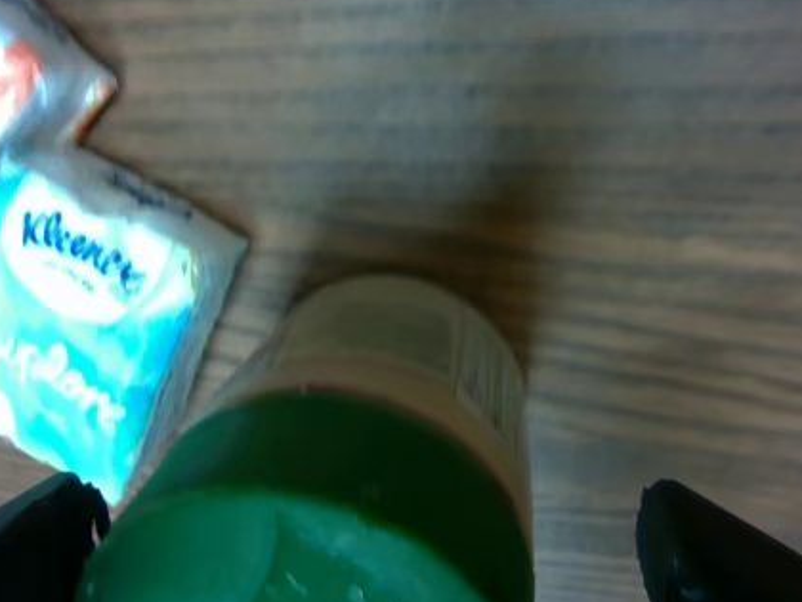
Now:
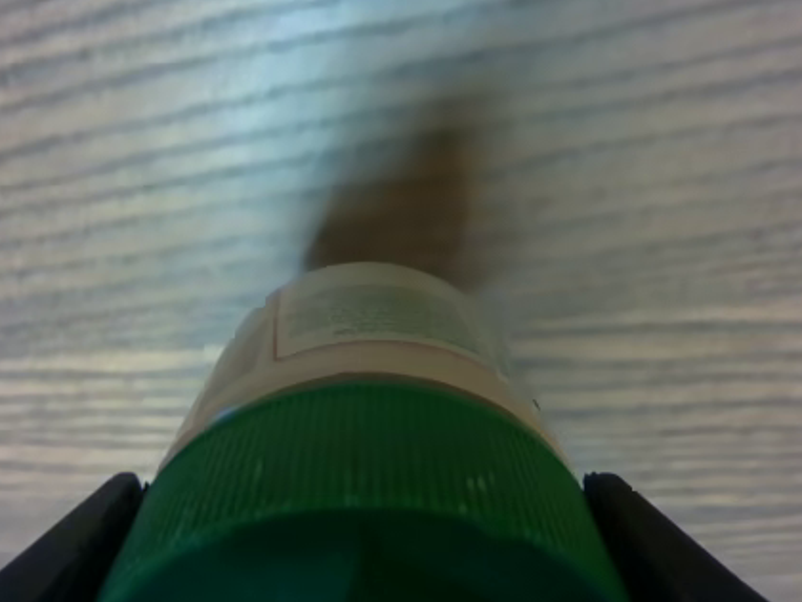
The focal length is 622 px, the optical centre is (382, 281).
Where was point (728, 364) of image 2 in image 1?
out of view
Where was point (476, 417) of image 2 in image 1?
on the gripper
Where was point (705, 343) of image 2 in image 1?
out of view
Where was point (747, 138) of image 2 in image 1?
out of view
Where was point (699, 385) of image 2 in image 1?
out of view
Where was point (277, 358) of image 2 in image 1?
moved
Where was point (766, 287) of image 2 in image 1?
out of view
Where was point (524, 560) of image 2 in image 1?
on the gripper
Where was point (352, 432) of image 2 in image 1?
on the gripper
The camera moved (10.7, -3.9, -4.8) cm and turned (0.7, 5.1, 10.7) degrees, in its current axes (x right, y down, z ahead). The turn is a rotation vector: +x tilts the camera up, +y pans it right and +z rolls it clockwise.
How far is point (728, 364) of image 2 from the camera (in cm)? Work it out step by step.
In image 1: out of view, so can't triangulate
Depth ~ 18.5 cm
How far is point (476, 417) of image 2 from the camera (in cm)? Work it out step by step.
In image 1: it moves with the camera, so can't triangulate
Depth ~ 7.7 cm
